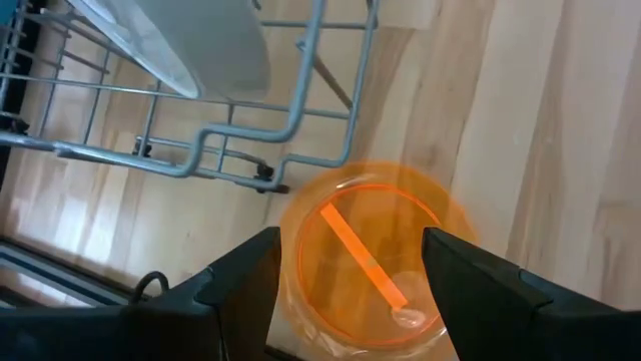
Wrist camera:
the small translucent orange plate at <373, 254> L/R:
right
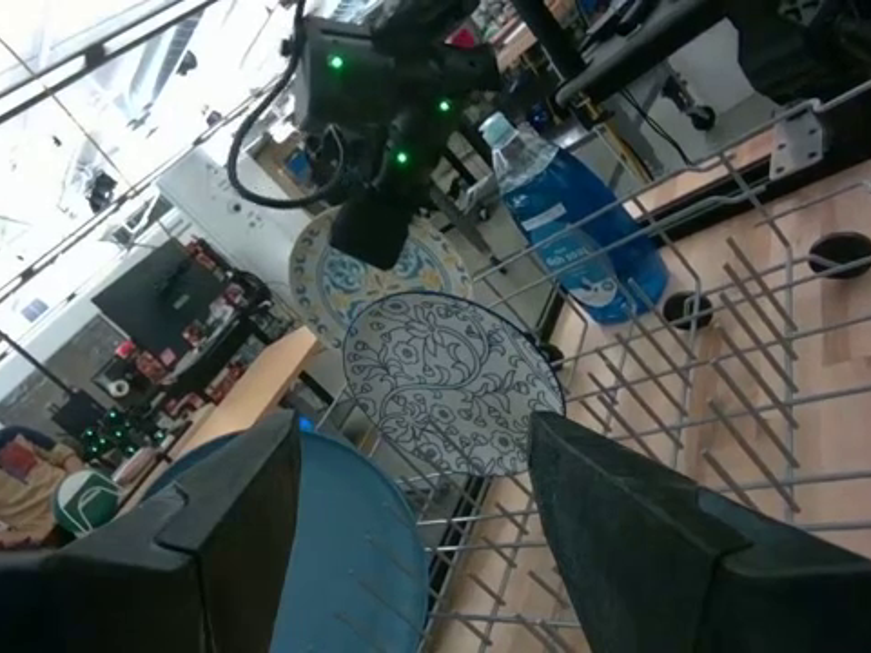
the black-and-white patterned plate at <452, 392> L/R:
right
